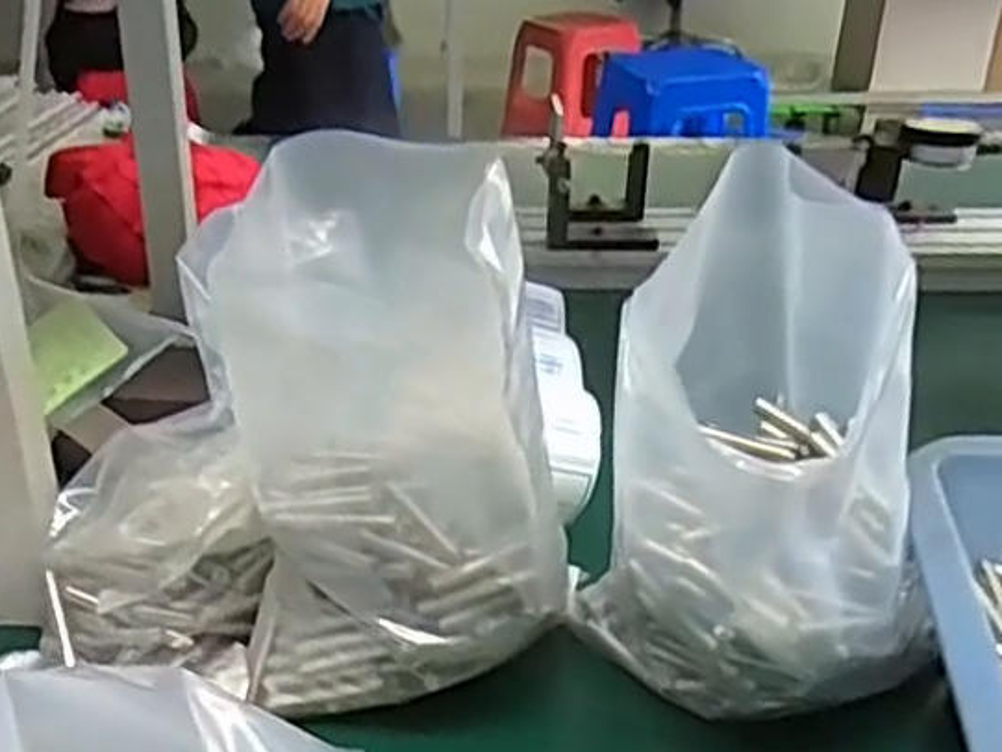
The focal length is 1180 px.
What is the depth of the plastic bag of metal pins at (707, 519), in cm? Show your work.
Edge pixels: (736, 147), (766, 717)
Real size ≈ 21.6 cm
Apparent size = √((766 - 736)² + (717 - 147)²) = 571 px
Depth = focal length · real size / apparent size = 1180 · 21.6 / 571 = 44.6 cm
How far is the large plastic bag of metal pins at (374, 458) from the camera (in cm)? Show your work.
Edge pixels: (322, 132), (408, 702)
Real size ≈ 23.9 cm
Apparent size = √((408 - 322)² + (702 - 132)²) = 576 px
Depth = focal length · real size / apparent size = 1180 · 23.9 / 576 = 49.0 cm
